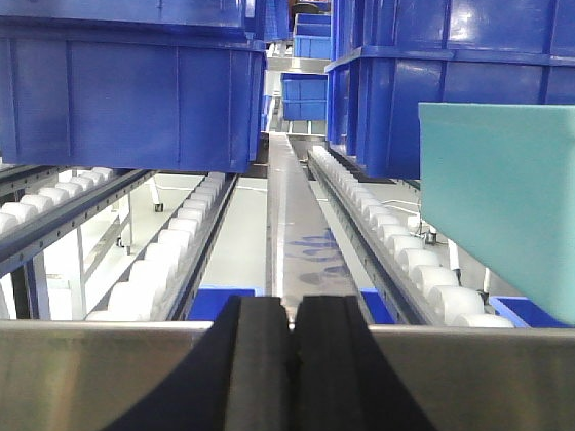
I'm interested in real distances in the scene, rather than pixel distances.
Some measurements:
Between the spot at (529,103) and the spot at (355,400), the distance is 69 cm.
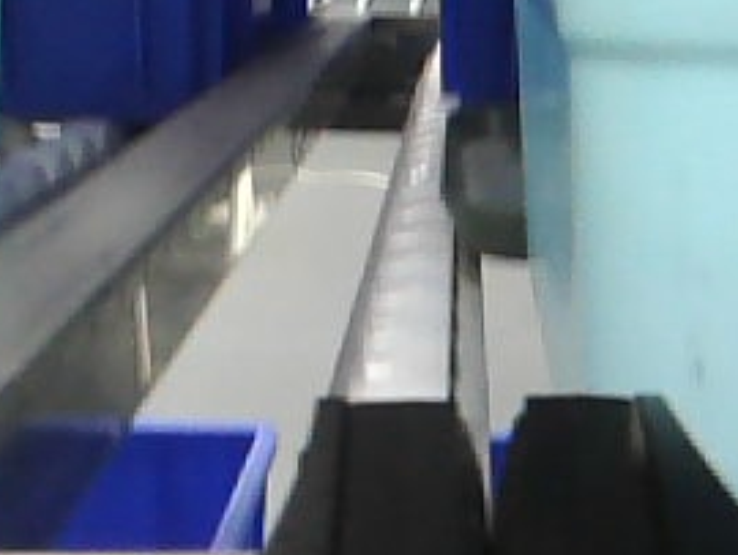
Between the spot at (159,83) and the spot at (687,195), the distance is 45 cm.
